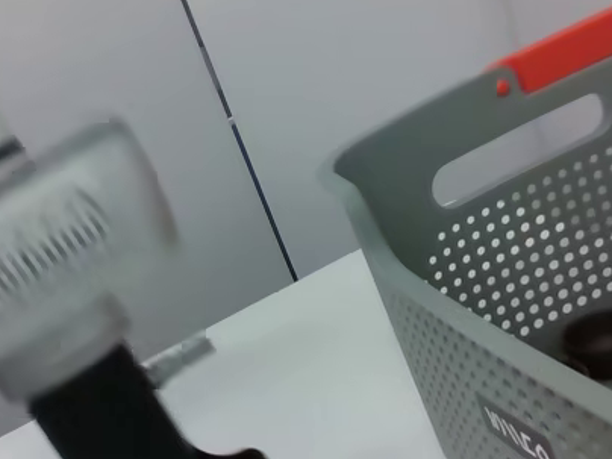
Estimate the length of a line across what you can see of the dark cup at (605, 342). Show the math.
True size ~ 4.5 cm
Edge pixels: (601, 309), (611, 380)
Size in pixels = sqrt((611 - 601)**2 + (380 - 309)**2) = 72 px
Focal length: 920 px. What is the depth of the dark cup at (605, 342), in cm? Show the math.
Depth = focal length * true size / size in pixels = 920 * 4.5 / 72 = 57.5 cm
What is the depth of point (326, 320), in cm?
75.5
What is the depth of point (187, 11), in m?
0.844
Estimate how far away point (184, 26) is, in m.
0.850
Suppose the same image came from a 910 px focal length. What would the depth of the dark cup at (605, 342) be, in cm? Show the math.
Depth = focal length * true size / size in pixels = 910 * 4.5 / 72 = 56.9 cm
